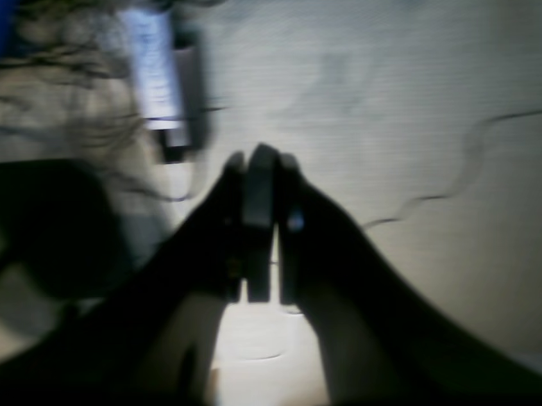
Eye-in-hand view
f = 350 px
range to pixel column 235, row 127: 26 cm
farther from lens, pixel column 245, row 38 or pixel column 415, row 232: pixel column 415, row 232
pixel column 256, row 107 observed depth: 25 cm
